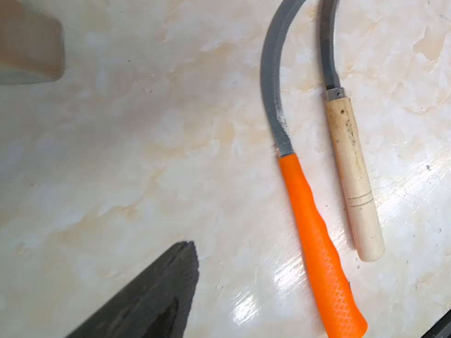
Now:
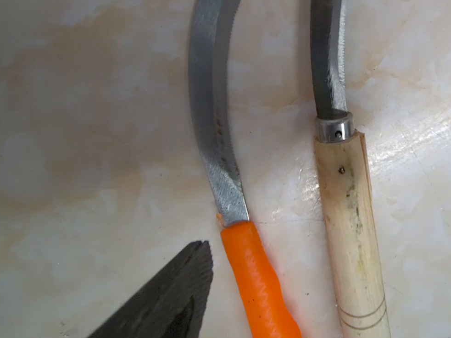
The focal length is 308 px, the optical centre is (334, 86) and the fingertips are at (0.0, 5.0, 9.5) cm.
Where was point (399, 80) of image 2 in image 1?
[363, 75]
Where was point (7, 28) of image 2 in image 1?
[174, 53]
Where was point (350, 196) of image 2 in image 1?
[347, 125]
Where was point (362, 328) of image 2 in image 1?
[361, 204]
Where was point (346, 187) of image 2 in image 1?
[345, 120]
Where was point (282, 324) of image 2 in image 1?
[315, 217]
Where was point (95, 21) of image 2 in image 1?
[217, 49]
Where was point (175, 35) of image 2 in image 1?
[255, 55]
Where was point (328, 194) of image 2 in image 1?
[336, 126]
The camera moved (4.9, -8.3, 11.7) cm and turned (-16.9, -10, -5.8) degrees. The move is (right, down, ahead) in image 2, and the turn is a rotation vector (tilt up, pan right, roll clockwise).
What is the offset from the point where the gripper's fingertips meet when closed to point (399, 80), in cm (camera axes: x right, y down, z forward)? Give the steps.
Same point in image 1: (363, 75)
Lens distortion: small
With the camera's turn undone = (363, 75) rotated by (16.9, 10, 5.8) degrees = (428, -16)
Disparity in y = -16 − 80 = -96 px
Pixels from centre = -16 − 86 = -102 px
Depth = (focal length × move down − pixels from centre × move ahead) / disparity = (308 × (-8.3) − (-102) × 11.7) / (-96) = (-2556.4 − (-1193.4)) / (-96) = -1363 / (-96) = 14.2 cm
Right of the camera = (x − centre x) × depth / focal length = (399 − 334) × 14.2 / 308 = 3.0 cm
Down from the camera = (y − centre y) × depth / focal length = (80 − 86) × 14.2 / 308 = -0.3 cm
From the fingertips = (right, down, depth) − fingertips = (3.0, -0.3, 14.2) − (0.0, 5.0, 9.5) = (3.0, -5.3, 4.7) cm
Is that point where the fingertips would close? no
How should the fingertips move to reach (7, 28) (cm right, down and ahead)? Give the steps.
Same point in image 1: (174, 53)
Lens distortion: small
With the camera's turn undone = (174, 53) rotated by (16.9, 10, 5.8) degrees = (236, -53)
Disparity in x = 236 − 7 = 229 px
Pixels from centre = 236 − 334 = -98 px
Depth = (focal length × move right − pixels from centre × move ahead) / disparity = (308 × 4.9 − (-98) × 11.7) / 229 = (1509.2 − (-1146.6)) / 229 = 2655.8 / 229 = 11.6 cm
Right of the camera ≈ -12.3 cm
Down from the camera ≈ -2.0 cm
From the fingertips = (right, down, depth) − fingertips = (-12.3, -2.0, 11.6) − (0.0, 5.0, 9.5) = (-12.3, -7.0, 2.1) cm
Is that point where the fingertips would close? no
